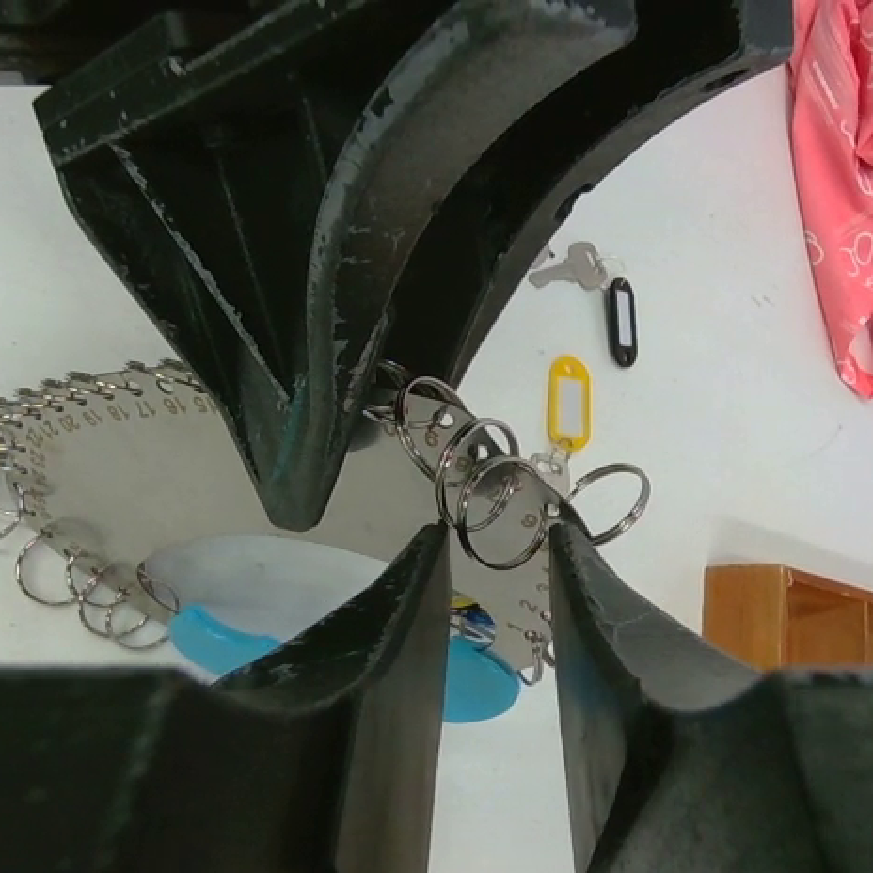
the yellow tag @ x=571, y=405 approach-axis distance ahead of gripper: 0.166 m.
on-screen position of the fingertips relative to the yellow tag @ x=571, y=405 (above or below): Below.
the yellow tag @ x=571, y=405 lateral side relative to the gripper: Right.
